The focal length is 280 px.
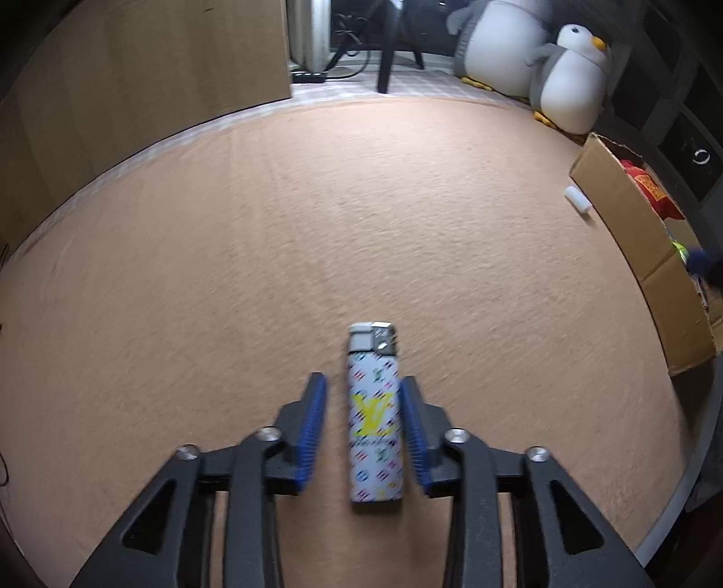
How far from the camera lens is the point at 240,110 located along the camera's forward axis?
25.2 cm

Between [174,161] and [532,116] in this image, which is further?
[532,116]

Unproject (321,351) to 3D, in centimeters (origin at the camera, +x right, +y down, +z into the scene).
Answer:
(-2.0, 2.1, 13.5)

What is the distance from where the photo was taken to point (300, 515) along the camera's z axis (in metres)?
0.100

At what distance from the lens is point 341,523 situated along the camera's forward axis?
0.327 ft

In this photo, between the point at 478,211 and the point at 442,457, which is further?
the point at 478,211

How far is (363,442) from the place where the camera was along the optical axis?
108 millimetres

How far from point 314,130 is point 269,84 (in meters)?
0.121

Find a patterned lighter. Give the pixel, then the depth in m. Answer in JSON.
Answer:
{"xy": [374, 416], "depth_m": 0.111}

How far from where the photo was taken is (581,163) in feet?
0.668

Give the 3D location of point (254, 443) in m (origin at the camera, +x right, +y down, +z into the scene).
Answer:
(-0.032, 0.039, 0.069)

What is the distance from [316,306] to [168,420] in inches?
4.11

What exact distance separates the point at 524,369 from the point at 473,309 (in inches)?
1.82

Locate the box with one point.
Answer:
(633, 217)

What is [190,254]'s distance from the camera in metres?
0.156

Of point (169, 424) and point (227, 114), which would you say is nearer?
point (169, 424)

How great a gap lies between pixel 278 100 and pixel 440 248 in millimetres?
282

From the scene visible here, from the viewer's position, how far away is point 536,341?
143mm

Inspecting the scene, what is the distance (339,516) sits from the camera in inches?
3.98
